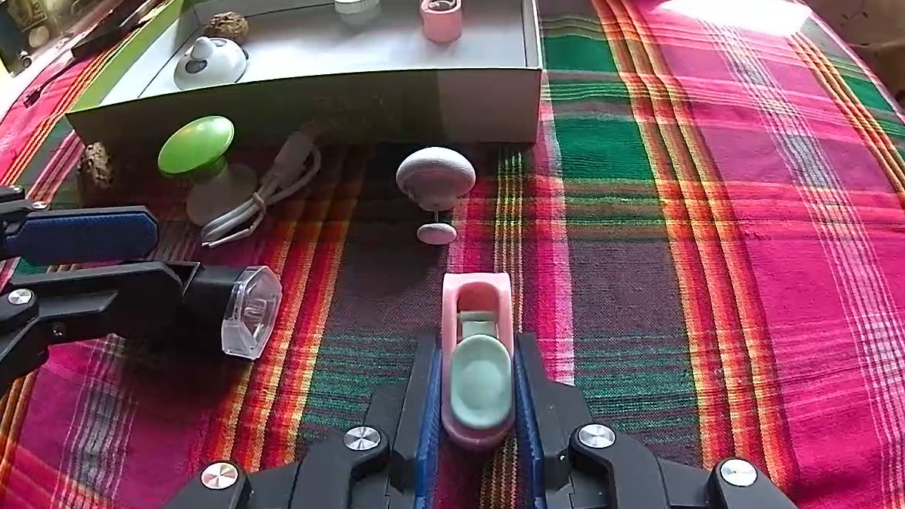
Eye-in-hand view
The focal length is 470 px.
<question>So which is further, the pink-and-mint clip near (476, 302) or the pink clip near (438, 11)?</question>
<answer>The pink clip</answer>
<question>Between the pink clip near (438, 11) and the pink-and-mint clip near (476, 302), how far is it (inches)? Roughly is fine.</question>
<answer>~7in</answer>
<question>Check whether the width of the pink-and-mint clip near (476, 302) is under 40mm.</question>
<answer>Yep</answer>
